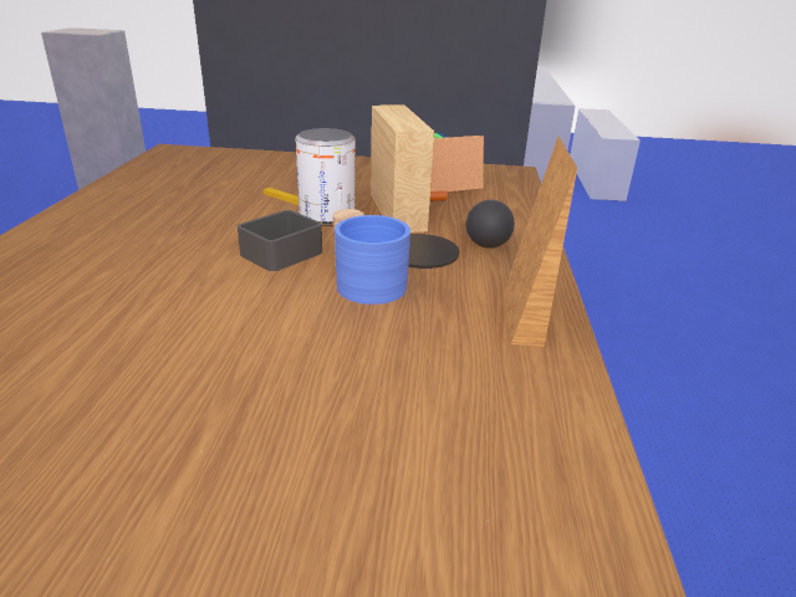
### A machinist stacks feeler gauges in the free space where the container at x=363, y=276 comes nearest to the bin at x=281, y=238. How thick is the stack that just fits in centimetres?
6

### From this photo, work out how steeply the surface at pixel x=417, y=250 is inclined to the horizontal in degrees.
0

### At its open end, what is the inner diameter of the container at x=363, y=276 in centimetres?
7

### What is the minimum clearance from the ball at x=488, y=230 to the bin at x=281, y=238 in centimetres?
17

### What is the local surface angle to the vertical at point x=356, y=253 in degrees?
0

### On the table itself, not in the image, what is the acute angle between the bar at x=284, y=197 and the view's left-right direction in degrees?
36

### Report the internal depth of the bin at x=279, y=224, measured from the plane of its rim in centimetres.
3

